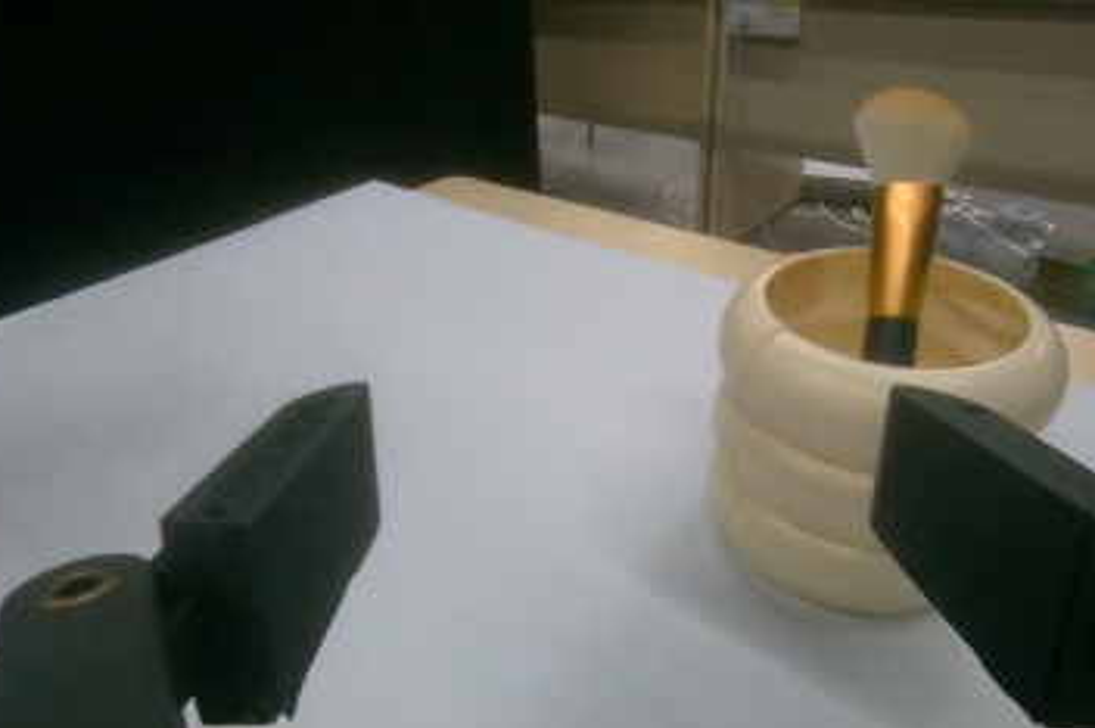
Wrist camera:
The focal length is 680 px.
What is the longest dimension of the gold ferrule at (909,203)? Answer in a sentence.
=> Tip to tip, the gold ferrule at (909,203) measures about 4.4 centimetres.
